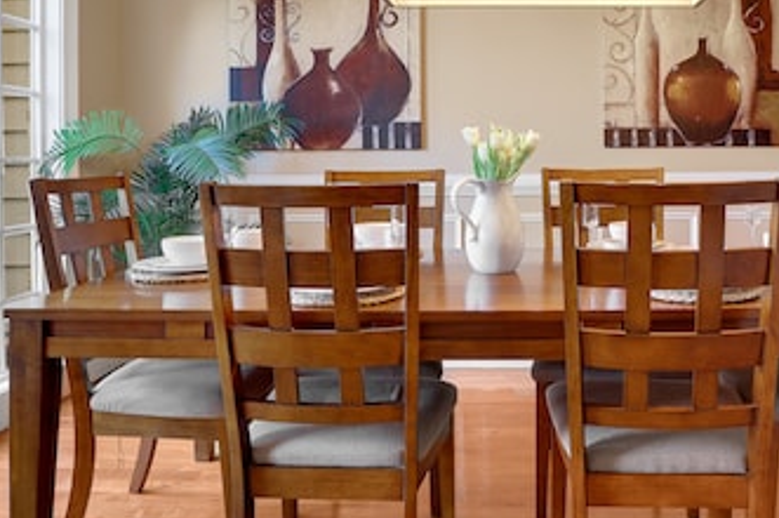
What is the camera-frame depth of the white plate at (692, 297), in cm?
179.8
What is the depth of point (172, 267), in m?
2.11
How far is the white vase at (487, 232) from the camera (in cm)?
221.9
